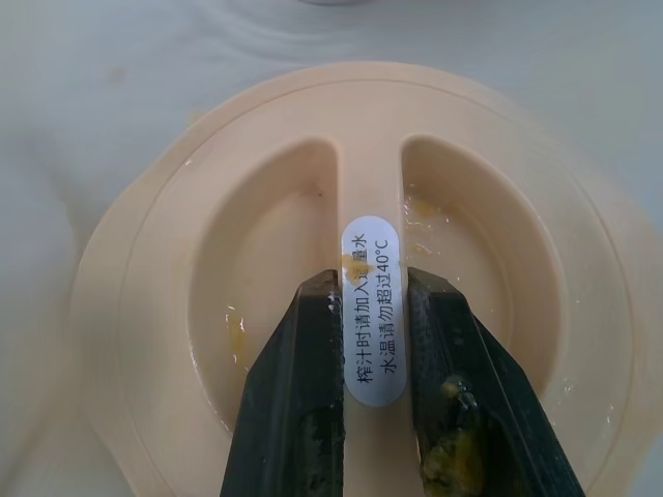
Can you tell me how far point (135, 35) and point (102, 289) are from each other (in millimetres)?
105

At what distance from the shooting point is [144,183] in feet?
0.371

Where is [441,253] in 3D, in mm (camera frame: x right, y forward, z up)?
(32, 119, -1)

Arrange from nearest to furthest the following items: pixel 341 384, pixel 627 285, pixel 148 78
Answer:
pixel 341 384 < pixel 627 285 < pixel 148 78

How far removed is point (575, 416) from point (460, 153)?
0.231 feet

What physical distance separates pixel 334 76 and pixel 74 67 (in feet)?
0.321

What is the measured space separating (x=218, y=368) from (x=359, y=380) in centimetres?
3.8

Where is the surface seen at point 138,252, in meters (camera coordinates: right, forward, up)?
(-0.048, 0.103, -0.001)

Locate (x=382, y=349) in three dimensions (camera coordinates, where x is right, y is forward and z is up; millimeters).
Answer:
(11, 84, -20)

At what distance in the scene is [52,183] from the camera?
0.426 feet

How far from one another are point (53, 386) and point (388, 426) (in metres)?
0.087

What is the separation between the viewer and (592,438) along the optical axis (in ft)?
0.290

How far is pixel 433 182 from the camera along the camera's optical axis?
0.397 ft

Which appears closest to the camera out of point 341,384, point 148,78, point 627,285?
point 341,384

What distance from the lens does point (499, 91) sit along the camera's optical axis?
14.0 centimetres

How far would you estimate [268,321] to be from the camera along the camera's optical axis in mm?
112

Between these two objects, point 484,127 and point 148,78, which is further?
point 148,78

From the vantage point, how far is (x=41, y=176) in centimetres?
13.0

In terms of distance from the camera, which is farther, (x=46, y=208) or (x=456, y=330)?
(x=46, y=208)

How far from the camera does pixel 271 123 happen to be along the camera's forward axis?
0.118 m

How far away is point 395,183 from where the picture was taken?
4.16 inches

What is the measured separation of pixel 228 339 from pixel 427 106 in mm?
87
